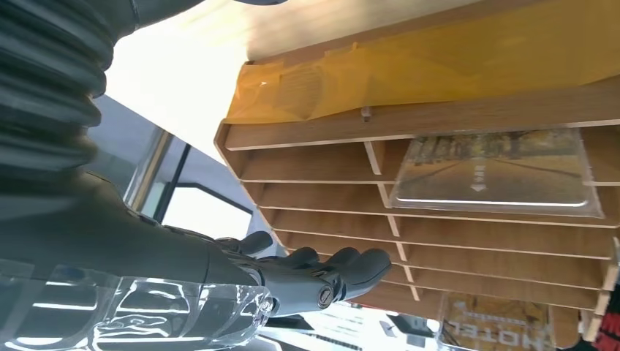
From the camera, how far is point (551, 325) in millimetres? Tell me briefly. -> 186 millimeters, roughly.
How far into the scene is point (334, 180), counting from the camera in millimetres? Tell me briefly. -> Somewhere near 195 millimeters.
Looking at this photo, what's the depth of point (389, 284) in millimetres? Answer in a sentence. -> The camera is 266 millimeters from point (389, 284).
So how far is point (389, 284) from point (551, 325) in millimetres? Tell me briefly. -> ~111 millimeters
